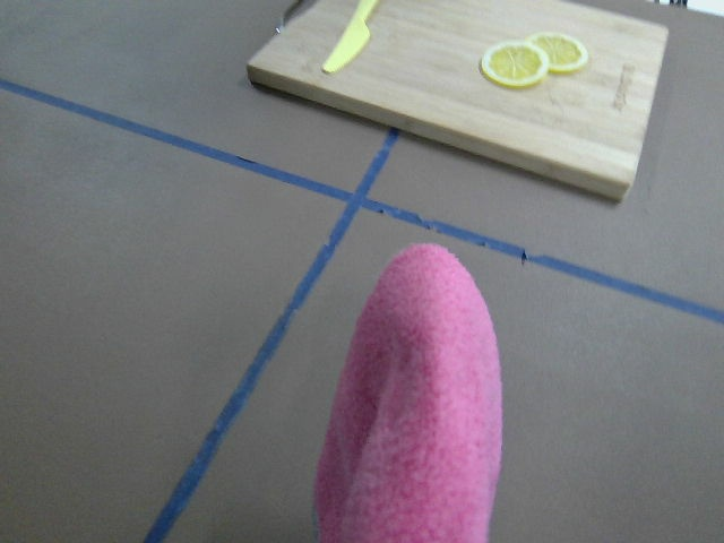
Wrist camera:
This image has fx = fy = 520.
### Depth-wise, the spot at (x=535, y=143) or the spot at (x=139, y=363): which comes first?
The spot at (x=139, y=363).

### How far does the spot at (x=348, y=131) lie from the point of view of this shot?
426 mm.

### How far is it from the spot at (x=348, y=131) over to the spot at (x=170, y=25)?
235 mm.

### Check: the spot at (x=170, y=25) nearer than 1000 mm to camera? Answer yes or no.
Yes.

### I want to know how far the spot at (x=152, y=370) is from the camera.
306 mm.

